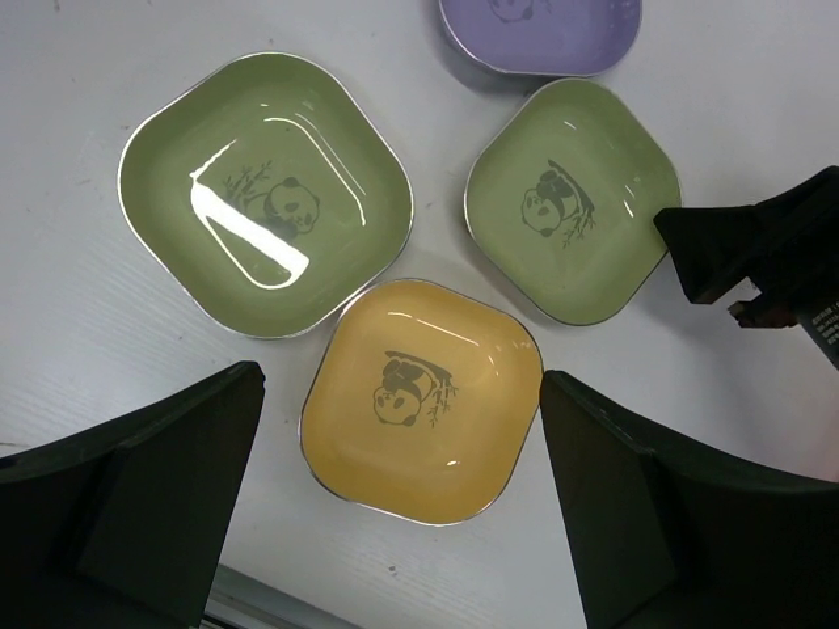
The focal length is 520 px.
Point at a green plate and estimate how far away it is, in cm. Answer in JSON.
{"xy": [266, 193], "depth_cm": 31.8}
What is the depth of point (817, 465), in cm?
44.6
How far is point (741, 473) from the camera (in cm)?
7.2
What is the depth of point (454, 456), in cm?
35.6
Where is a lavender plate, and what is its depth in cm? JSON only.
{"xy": [552, 38], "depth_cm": 36.0}
